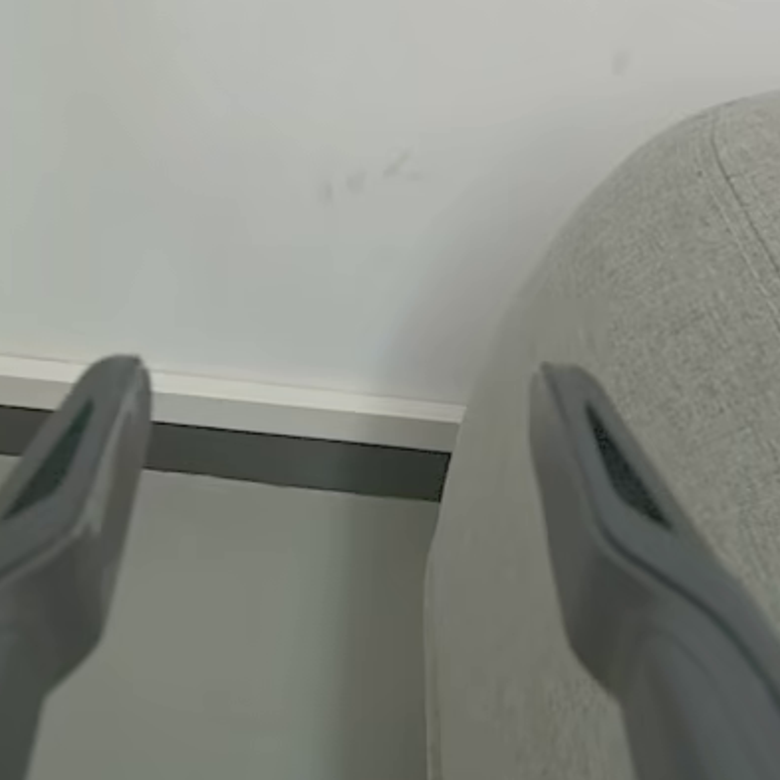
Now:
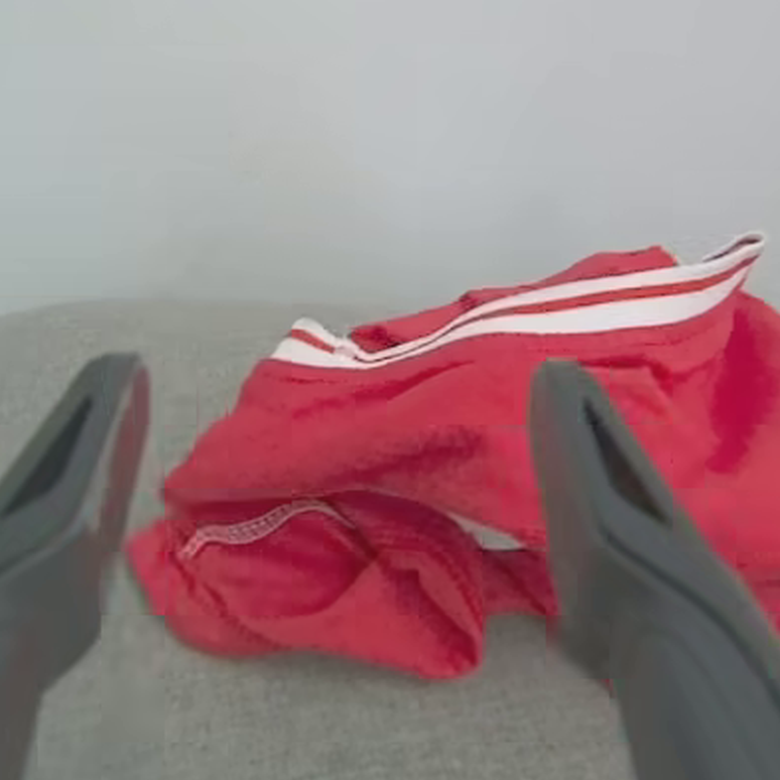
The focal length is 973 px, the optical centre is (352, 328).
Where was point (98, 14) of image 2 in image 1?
out of view
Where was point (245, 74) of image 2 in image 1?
out of view
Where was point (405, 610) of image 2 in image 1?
out of view
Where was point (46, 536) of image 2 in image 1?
on the gripper
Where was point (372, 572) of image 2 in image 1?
out of view
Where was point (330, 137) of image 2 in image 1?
out of view
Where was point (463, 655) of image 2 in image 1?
out of view
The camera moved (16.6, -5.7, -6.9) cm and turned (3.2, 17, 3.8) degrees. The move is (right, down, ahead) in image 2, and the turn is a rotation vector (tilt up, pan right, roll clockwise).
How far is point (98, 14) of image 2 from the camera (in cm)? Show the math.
Same point in image 1: out of view, so can't triangulate
Estimated depth ≈ 45.1 cm
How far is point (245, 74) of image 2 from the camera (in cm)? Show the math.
Same point in image 1: out of view, so can't triangulate
Estimated depth ≈ 48.5 cm
